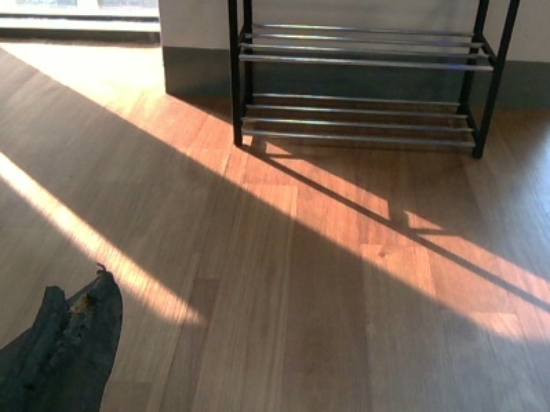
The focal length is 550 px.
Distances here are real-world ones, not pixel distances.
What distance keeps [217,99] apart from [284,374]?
0.75 m

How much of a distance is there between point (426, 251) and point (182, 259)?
36.7 cm

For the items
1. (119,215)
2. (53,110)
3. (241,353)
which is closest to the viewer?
(241,353)

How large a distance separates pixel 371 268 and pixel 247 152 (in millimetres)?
377

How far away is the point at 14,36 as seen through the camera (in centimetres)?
150.4

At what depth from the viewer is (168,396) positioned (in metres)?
0.65

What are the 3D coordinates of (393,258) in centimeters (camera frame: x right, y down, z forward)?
(17.8, 7.8, 82.4)

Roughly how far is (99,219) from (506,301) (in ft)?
2.07

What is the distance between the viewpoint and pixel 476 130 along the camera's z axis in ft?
3.62

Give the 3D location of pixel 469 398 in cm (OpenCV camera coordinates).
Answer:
(22.5, 22.3, 63.9)

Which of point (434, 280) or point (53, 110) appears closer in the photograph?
point (434, 280)

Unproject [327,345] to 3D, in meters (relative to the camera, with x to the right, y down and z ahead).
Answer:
(0.066, 0.175, 0.703)

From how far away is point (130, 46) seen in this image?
4.987ft

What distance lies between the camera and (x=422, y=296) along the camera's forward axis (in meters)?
0.76

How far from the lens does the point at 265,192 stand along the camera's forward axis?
959mm

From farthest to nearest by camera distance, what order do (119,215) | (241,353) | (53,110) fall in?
(53,110) → (119,215) → (241,353)

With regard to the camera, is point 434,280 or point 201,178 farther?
point 201,178

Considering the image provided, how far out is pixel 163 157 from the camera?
3.462ft

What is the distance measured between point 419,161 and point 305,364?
0.51 meters

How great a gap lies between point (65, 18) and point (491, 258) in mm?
1316

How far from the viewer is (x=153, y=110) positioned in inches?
47.79

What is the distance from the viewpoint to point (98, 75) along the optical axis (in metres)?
1.38
